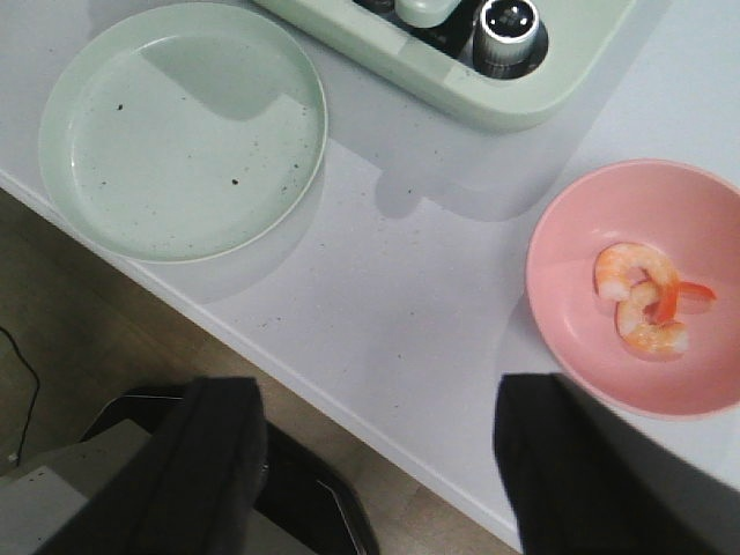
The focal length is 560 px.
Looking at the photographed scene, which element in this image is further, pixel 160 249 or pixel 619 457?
pixel 160 249

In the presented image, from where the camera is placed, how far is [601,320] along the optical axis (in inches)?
13.37

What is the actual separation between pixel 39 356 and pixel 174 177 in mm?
989

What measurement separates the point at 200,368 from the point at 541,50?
974 millimetres

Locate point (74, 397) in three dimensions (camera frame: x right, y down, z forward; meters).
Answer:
(-0.597, 0.261, 1.135)

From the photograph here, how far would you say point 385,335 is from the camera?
1.129 ft

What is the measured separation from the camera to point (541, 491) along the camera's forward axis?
0.09 metres

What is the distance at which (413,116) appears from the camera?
1.259 feet

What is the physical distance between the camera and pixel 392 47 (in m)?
0.33

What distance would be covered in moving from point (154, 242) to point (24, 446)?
100.0cm

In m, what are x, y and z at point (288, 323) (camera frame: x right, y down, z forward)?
(-0.053, 0.035, 0.347)

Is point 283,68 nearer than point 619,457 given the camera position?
No

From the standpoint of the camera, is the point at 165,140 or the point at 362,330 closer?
the point at 362,330

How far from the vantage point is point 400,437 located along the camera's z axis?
0.33 m

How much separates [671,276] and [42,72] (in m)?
0.44

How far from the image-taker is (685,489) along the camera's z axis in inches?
2.90

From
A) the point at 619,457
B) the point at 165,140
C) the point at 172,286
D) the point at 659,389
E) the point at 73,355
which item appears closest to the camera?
the point at 619,457

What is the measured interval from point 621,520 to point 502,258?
0.29 metres

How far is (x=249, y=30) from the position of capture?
39.3cm

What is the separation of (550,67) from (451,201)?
97mm

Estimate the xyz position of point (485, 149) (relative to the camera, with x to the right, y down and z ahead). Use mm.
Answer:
(73, -77, 377)

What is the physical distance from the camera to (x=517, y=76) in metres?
0.33

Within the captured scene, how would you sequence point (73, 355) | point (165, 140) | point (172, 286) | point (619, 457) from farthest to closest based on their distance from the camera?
1. point (73, 355)
2. point (165, 140)
3. point (172, 286)
4. point (619, 457)
